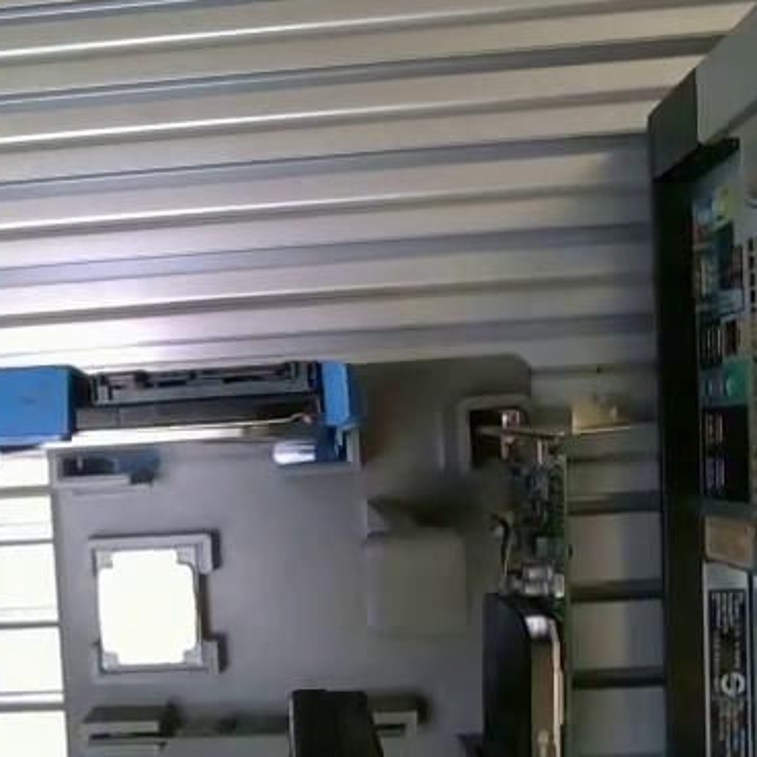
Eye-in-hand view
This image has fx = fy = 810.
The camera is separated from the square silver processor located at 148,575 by 35.5 centimeters.
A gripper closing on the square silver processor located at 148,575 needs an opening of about 4.6 centimeters.
